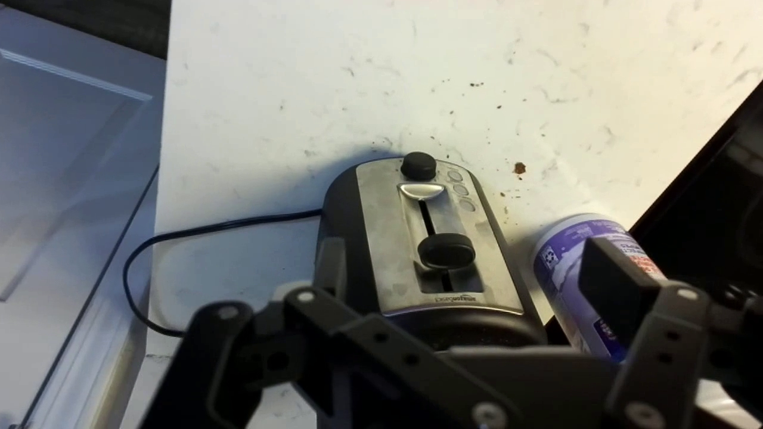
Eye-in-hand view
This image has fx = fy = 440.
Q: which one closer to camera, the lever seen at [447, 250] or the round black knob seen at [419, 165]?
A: The lever, it seems.
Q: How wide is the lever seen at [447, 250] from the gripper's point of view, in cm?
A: Maybe 2 centimeters.
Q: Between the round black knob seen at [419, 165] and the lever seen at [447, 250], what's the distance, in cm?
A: Looks like 10 centimeters.
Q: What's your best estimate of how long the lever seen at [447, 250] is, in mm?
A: Maybe 36 millimeters.
